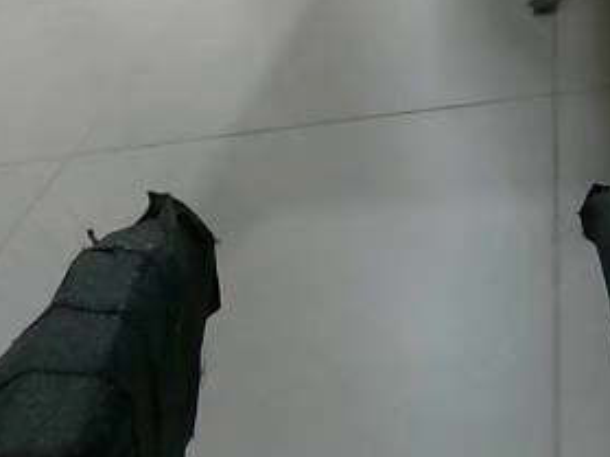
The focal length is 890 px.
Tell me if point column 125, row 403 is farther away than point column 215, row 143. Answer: no
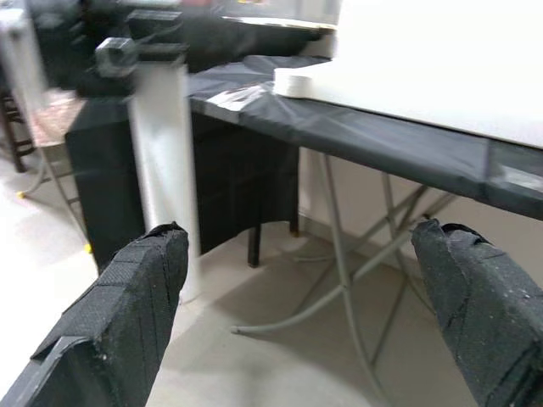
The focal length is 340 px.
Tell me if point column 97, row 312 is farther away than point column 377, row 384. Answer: no
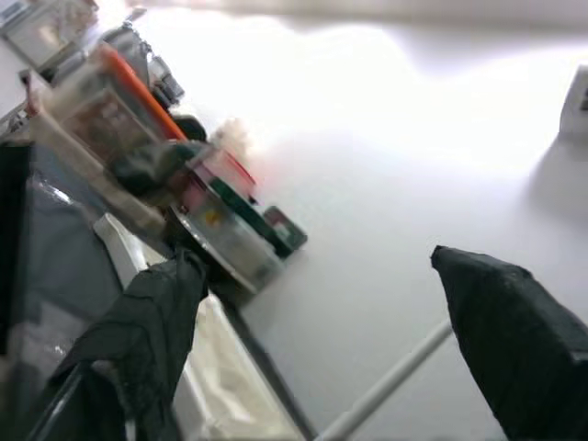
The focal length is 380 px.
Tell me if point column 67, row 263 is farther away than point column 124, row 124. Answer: no
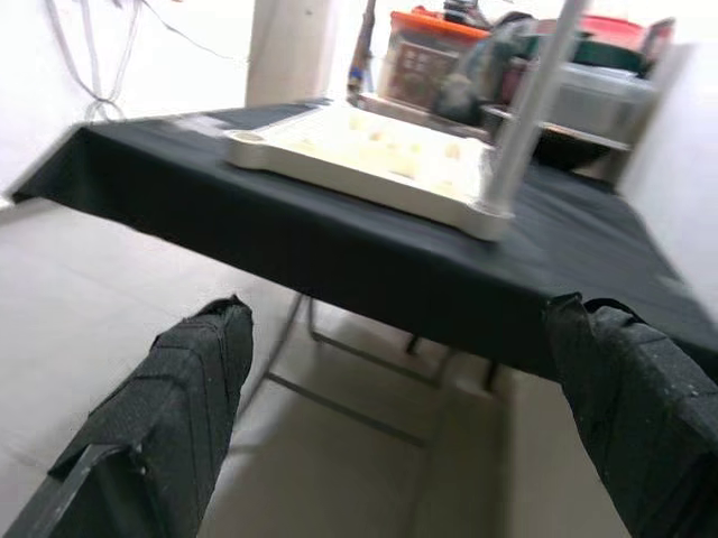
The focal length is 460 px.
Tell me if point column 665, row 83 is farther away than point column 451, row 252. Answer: yes
